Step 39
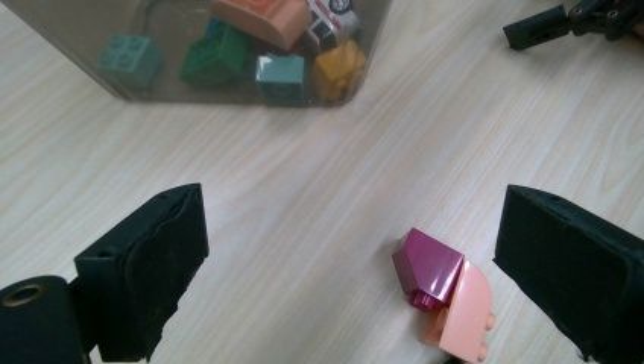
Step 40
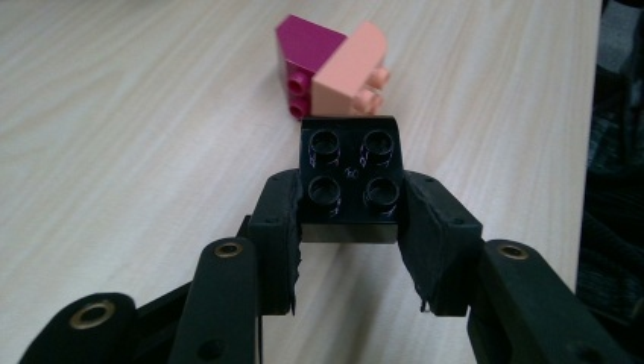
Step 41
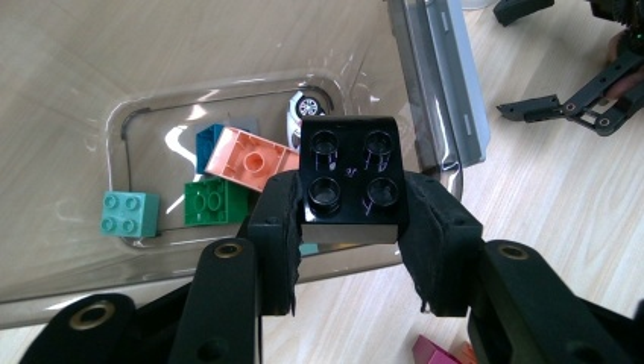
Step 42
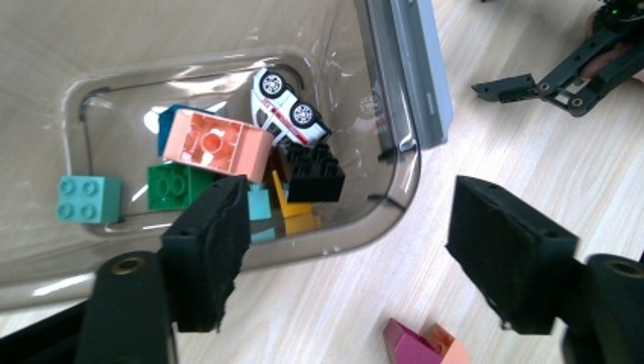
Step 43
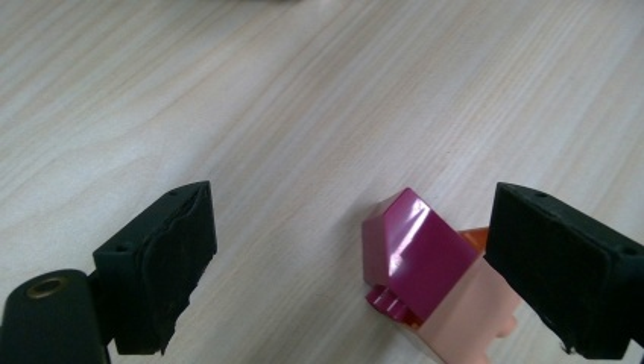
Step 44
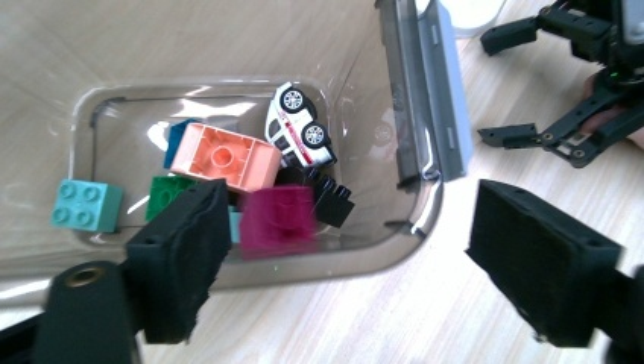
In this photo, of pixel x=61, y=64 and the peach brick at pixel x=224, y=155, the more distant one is pixel x=61, y=64.
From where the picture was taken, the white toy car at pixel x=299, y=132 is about 8.6 inches away.
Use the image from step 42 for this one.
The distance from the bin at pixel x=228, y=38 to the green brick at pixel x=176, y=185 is 4.9 inches.
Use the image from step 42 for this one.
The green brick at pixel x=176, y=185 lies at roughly 8.9 inches from the camera.
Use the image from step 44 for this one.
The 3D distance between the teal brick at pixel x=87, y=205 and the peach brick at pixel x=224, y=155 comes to 4.0 inches.
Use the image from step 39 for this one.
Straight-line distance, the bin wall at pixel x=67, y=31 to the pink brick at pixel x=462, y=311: 10.1 inches.
